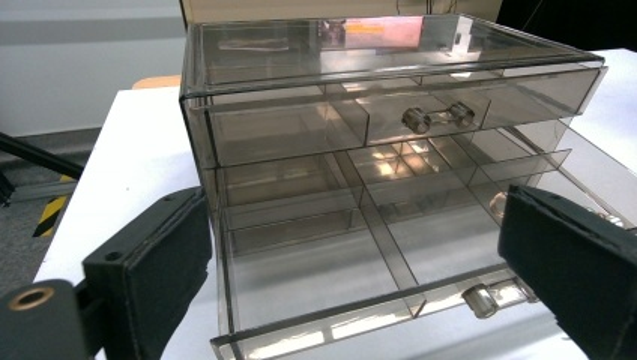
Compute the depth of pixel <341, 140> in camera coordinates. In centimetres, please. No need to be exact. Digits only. 16
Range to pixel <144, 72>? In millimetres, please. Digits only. 1227
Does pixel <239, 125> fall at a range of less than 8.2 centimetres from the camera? No.
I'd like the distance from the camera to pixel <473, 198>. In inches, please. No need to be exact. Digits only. 9
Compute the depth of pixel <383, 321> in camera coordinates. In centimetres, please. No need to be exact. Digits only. 13
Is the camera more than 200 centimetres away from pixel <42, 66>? No.
